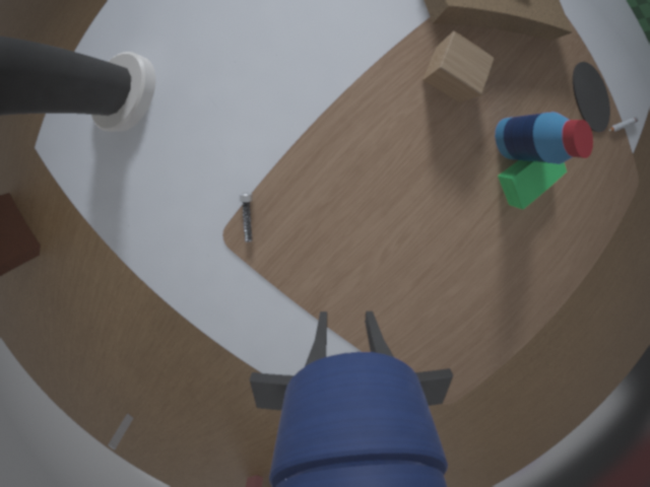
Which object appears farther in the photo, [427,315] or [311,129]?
[427,315]

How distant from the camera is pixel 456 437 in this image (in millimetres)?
1416

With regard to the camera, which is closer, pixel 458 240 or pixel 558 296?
pixel 458 240

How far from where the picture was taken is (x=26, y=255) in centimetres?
84.7

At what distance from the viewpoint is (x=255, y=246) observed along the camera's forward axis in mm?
252

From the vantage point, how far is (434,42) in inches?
7.33

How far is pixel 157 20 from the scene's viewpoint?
0.173 metres

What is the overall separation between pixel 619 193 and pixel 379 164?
41.8 cm

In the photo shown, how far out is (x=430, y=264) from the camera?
10.13 inches

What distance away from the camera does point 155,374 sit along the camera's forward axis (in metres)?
1.208

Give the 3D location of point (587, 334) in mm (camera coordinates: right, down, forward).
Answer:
(1919, 664, 1150)

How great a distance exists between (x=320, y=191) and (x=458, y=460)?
269.2 cm

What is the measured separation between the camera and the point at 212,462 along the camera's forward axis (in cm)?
157.3

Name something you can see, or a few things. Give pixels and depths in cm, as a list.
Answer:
- bottle (543, 138): 14.6 cm
- bolt (247, 214): 23.3 cm
- block (459, 68): 15.9 cm
- coaster (582, 99): 18.4 cm

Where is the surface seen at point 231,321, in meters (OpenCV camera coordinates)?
(-0.109, 0.090, 0.283)

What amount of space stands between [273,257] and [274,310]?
6.4 centimetres

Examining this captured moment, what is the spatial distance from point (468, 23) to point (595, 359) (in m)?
2.806
